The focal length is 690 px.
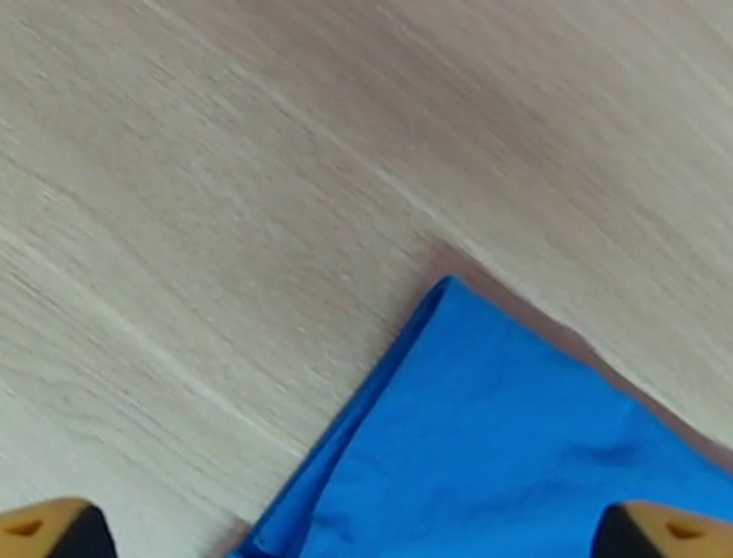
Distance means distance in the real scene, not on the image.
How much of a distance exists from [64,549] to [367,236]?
167 mm

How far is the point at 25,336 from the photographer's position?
8.29 inches

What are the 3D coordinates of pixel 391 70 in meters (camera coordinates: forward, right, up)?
(0.239, 0.009, 0.075)

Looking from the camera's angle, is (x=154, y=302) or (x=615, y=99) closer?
(x=154, y=302)

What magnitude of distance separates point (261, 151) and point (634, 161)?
0.475ft

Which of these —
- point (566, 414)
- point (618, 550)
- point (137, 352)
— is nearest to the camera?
point (618, 550)

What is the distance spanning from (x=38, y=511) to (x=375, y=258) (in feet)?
0.532

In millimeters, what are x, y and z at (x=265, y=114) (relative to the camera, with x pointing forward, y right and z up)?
(230, -35, 56)

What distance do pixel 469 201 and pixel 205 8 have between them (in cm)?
11.9

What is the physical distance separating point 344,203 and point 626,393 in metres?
0.129

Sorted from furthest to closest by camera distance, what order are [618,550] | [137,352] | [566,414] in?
[566,414]
[137,352]
[618,550]

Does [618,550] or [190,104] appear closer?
[618,550]

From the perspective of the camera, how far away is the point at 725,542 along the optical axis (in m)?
0.078

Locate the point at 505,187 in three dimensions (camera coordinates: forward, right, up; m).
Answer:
(0.243, 0.050, 0.033)

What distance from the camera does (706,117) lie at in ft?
0.858

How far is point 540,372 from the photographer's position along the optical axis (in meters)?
0.237

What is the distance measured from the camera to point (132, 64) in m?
0.223

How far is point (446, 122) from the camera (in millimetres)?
240

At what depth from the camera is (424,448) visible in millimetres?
229

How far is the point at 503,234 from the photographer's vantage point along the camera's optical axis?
24.1 centimetres

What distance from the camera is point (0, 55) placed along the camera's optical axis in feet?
0.705

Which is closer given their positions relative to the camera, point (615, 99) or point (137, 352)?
point (137, 352)

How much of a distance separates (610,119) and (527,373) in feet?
0.344
